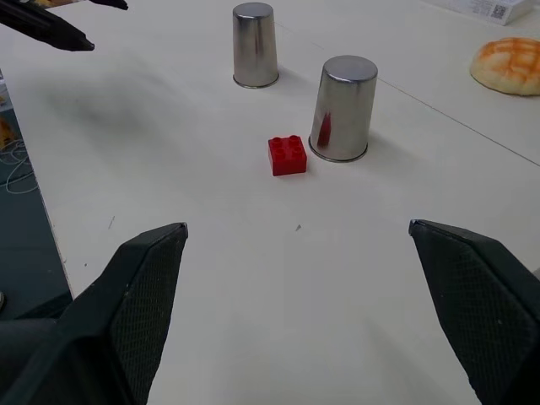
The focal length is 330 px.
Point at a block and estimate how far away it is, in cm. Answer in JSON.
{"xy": [288, 155], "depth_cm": 29.2}
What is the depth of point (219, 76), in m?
0.419
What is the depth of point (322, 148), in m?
0.309
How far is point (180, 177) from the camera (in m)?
0.301
